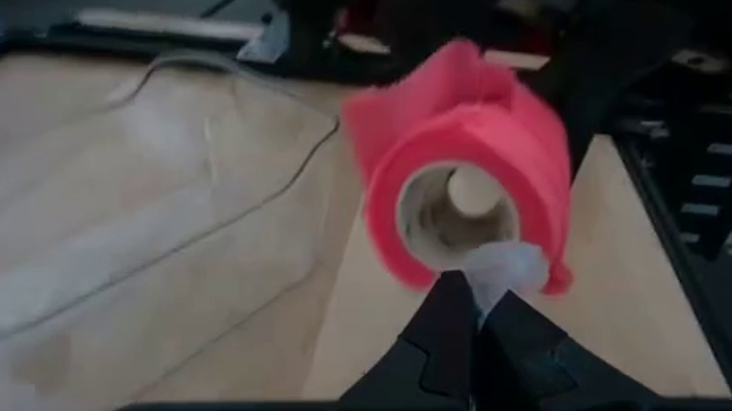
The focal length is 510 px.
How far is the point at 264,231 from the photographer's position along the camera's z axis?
396mm

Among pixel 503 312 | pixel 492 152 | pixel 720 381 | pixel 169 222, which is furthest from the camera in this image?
pixel 169 222

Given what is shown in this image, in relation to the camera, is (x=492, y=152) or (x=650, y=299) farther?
(x=650, y=299)

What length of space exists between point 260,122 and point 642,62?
1.432ft

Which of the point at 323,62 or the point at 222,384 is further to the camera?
the point at 323,62

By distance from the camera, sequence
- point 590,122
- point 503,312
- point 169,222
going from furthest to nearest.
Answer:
point 169,222 > point 590,122 > point 503,312

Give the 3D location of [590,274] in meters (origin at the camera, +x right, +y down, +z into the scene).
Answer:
(0.165, 0.051, 0.361)

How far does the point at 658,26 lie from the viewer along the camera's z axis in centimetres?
14.7

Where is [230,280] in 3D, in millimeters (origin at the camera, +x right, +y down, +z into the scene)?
(-90, 50, 352)

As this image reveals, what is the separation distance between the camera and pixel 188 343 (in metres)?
0.309

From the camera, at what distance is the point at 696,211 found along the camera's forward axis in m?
0.615

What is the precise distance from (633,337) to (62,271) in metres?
0.377

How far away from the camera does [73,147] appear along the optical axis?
49.2cm

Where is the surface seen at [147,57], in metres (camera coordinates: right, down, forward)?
(-0.264, -0.181, 0.655)

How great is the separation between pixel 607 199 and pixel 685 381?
7.58 inches

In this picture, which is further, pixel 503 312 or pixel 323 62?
pixel 323 62

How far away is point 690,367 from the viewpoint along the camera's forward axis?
11.50 inches

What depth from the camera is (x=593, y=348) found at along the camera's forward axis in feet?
1.001

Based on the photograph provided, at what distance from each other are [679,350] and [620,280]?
0.064m

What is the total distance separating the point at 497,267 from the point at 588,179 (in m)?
0.412

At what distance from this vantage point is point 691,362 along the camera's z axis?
29.5cm

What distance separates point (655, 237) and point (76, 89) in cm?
60.7

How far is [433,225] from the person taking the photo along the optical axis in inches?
5.14
